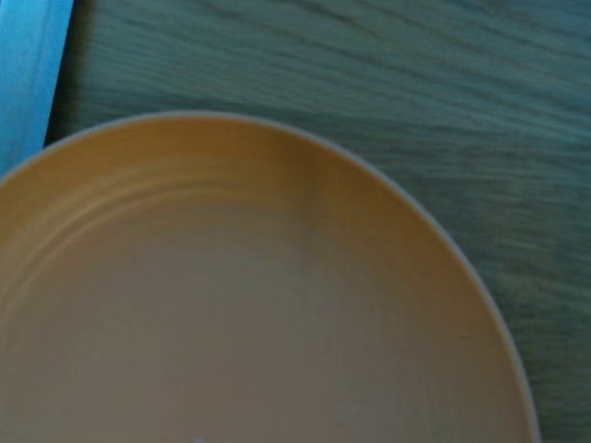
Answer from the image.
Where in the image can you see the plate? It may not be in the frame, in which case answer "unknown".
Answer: (228, 332)
